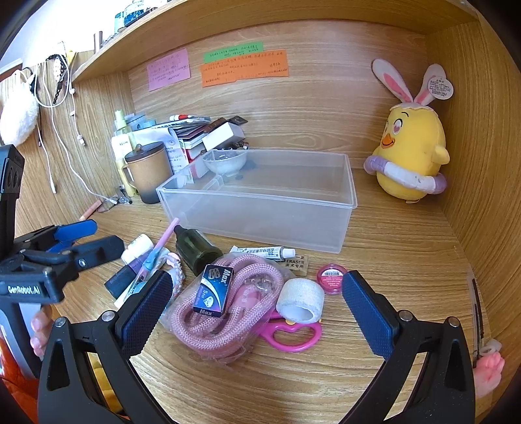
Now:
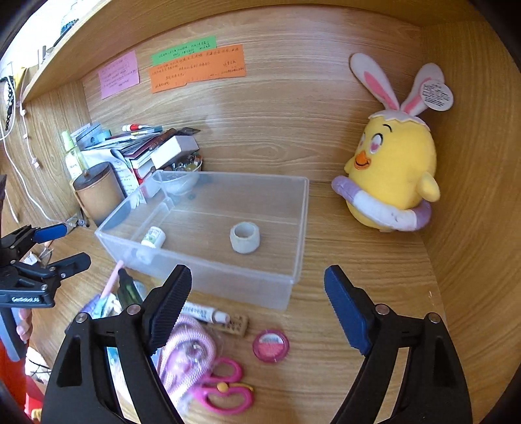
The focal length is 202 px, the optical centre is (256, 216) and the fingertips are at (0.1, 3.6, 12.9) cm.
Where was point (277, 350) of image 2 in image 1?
[338, 282]
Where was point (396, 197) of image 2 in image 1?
[417, 164]
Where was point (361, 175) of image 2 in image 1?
[388, 151]
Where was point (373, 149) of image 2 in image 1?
[395, 131]
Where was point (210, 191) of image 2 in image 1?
[256, 171]
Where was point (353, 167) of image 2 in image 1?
[380, 148]
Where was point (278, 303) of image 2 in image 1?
[334, 241]
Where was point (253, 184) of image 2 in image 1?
[300, 160]
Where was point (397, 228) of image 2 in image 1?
[420, 188]
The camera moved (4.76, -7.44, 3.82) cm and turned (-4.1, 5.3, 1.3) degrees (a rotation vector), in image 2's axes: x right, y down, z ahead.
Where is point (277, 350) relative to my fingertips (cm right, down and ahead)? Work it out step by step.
In image 1: (338, 282)
Lens distortion: too large to triangulate
Depth ≈ 15.8 cm
Right of the camera ≈ 1.9 cm
Down from the camera ≈ 12.5 cm
Offset = (right, down, depth) - fingertips = (1.9, 12.5, 15.8) - (0.1, 3.6, 12.9) = (1.8, 8.9, 2.9) cm
Between the fingers? no
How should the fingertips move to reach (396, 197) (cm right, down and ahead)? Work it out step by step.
In image 1: (417, 164)
Lens distortion: too large to triangulate
Depth ≈ 20.0 cm
Right of the camera ≈ 16.9 cm
Down from the camera ≈ -2.3 cm
Offset = (right, down, depth) - fingertips = (16.9, -2.3, 20.0) - (0.1, 3.6, 12.9) = (16.8, -5.9, 7.1) cm
Between the fingers? no
